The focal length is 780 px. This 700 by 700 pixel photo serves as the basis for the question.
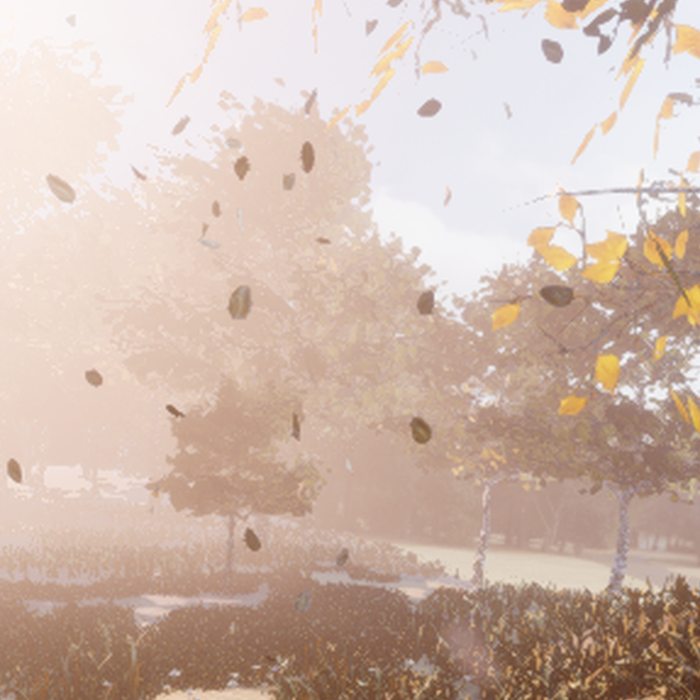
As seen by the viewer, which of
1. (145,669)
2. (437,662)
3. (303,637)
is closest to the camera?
(145,669)

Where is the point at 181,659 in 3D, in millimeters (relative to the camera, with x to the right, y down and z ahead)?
(-4201, 7767, 18306)

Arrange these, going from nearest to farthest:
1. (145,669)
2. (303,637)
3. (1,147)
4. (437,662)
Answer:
(145,669), (437,662), (303,637), (1,147)

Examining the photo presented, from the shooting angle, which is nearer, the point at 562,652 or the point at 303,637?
the point at 562,652

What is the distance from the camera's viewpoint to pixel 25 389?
3137 inches

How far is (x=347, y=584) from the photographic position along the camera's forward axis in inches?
1389

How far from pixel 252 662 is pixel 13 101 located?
5397 cm

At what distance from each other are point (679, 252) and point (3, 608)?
865 inches

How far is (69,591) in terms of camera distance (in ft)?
96.3

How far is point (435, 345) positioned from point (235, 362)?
1416 centimetres

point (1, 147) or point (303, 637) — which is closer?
point (303, 637)

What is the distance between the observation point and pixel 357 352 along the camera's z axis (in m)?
43.8

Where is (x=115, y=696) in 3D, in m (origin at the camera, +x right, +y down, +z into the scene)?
(-4.87, 7.21, 15.08)

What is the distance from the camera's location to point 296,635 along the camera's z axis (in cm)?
2225

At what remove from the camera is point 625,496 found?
40144mm

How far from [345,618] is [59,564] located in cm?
1920

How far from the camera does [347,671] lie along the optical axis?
16.1 meters

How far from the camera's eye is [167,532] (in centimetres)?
5897

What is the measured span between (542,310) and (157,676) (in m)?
30.3

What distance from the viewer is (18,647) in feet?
61.6

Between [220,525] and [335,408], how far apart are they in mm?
26307

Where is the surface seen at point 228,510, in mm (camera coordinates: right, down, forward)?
(-5411, 7316, 33792)
